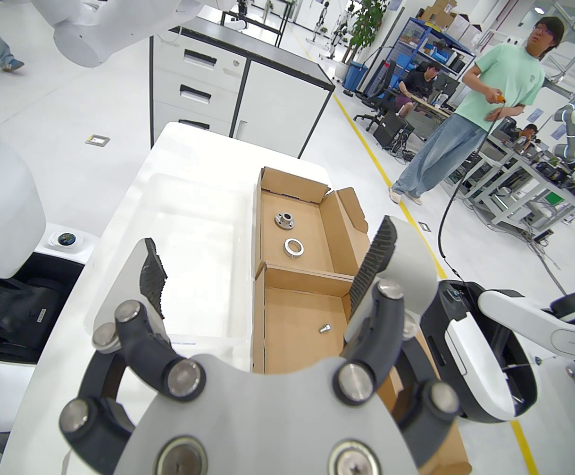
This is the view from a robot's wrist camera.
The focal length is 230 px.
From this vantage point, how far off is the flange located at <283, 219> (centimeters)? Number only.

59.6

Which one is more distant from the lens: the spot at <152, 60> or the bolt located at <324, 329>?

spot at <152, 60>

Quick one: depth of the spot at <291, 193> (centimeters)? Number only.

67.8

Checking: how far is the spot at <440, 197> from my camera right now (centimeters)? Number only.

319.9

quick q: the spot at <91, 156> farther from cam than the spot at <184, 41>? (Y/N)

Y

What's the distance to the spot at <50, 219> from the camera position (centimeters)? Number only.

107.0

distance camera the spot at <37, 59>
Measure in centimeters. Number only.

189.6

